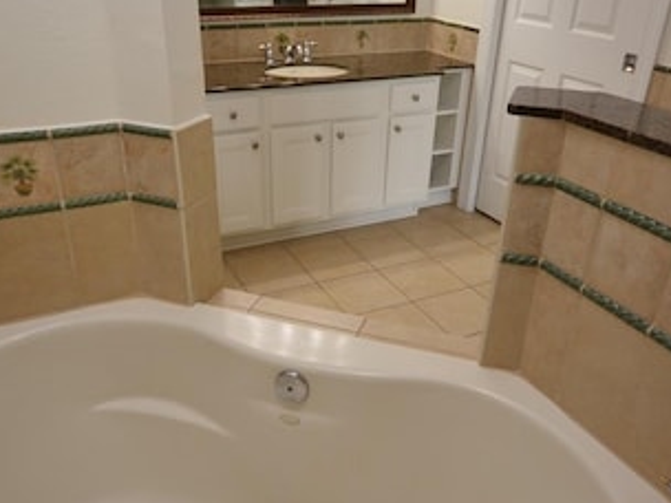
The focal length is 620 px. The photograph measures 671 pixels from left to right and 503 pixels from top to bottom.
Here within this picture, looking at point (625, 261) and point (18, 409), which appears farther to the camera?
point (18, 409)

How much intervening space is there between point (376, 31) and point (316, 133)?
786 millimetres

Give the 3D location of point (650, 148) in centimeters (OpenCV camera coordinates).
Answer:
(48, -16, 95)

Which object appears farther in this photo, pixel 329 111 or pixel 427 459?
pixel 329 111

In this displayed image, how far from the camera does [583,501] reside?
1092 millimetres

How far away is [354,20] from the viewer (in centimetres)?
288

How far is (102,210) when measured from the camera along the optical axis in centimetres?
143

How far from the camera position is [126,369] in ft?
4.89

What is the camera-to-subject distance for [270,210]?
2515 mm

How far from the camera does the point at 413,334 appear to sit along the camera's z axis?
1.45 metres

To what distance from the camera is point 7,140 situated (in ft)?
4.20

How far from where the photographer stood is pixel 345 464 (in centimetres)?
140

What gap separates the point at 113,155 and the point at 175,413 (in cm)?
63

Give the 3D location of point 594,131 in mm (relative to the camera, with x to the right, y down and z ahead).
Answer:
(433, -200, 1030)

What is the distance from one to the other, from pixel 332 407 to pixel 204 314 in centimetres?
39

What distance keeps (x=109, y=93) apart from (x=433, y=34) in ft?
6.89

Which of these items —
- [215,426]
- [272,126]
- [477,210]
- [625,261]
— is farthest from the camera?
[477,210]

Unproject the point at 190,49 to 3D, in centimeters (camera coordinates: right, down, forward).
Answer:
(-31, -43, 133)

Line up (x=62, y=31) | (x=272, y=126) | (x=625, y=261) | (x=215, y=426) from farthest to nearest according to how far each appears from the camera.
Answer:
(x=272, y=126) → (x=215, y=426) → (x=62, y=31) → (x=625, y=261)

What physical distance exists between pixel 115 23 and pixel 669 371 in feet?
3.98

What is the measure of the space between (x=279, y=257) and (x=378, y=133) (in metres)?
0.68

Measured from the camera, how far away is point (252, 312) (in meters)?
1.52

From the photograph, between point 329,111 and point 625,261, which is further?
point 329,111
